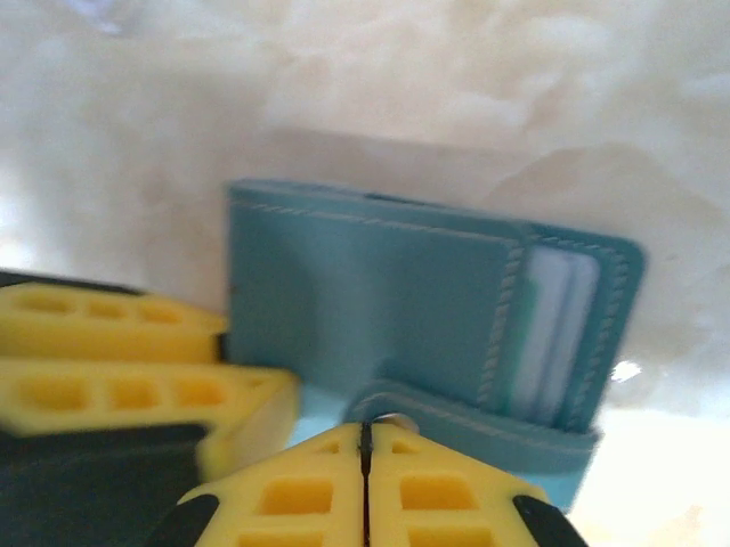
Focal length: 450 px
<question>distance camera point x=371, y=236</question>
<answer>9.1 centimeters, roughly.</answer>
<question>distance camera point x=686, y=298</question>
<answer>8.9 centimeters, roughly.</answer>
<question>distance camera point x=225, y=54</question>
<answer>10.2 centimeters, roughly.</answer>
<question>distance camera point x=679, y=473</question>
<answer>10.1 centimeters, roughly.</answer>
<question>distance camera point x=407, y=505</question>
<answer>7.1 centimeters, roughly.</answer>
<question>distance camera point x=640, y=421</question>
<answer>10.0 centimeters, roughly.</answer>
